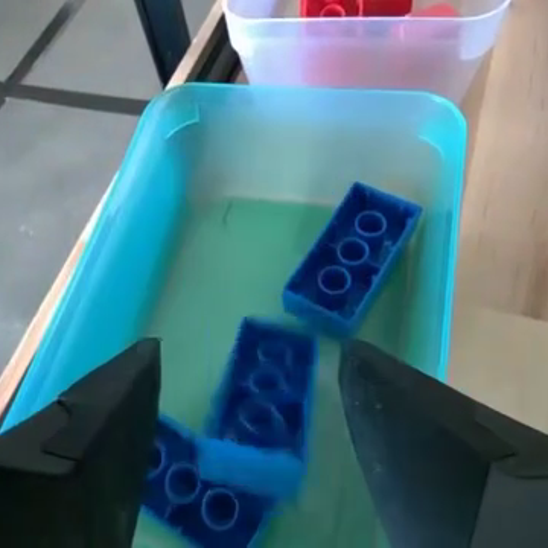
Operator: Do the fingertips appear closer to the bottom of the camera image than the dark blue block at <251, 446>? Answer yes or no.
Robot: No
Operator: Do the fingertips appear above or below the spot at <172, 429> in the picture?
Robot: Above
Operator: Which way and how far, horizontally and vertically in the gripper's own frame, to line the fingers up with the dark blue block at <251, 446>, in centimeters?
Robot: Right by 0.3 cm, down by 5.6 cm
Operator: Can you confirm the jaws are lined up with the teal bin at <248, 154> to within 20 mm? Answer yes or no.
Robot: No
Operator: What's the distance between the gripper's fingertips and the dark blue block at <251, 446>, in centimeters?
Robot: Approx. 7.1 cm
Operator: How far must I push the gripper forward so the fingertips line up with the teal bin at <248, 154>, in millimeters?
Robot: Approx. 153 mm
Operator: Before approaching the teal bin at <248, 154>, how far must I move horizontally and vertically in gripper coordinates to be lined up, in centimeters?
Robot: Right by 0.7 cm, up by 3.0 cm
